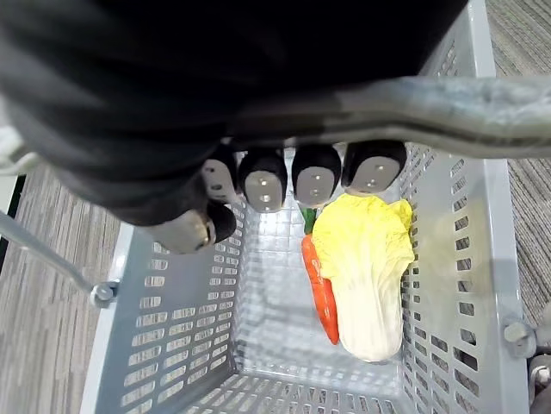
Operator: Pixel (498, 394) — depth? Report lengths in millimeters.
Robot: Roughly 116mm from the viewpoint.
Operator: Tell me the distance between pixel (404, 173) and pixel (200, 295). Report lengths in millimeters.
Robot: roughly 262mm
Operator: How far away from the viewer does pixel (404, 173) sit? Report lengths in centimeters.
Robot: Roughly 28.9cm from the viewpoint.
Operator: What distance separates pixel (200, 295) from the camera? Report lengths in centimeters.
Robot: I'd say 28.3cm.
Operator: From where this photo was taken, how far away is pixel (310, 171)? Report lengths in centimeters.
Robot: It's roughly 8.3cm from the lens.
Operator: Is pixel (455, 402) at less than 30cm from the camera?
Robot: Yes.
